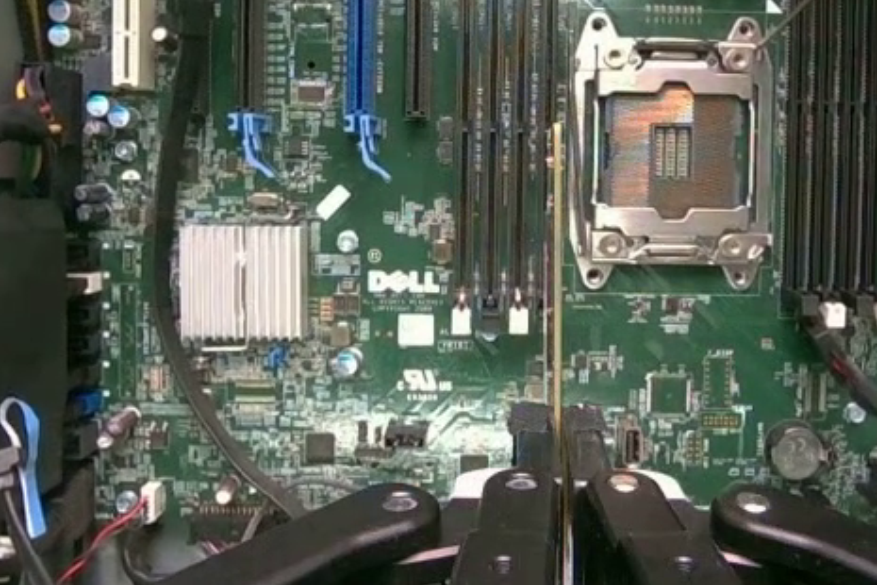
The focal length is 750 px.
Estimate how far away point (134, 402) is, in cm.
27.9
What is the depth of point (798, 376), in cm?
28.8
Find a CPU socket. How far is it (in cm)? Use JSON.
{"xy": [670, 140], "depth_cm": 28.0}
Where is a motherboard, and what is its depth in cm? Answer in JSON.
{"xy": [515, 153], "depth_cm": 27.8}
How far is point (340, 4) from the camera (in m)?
0.278
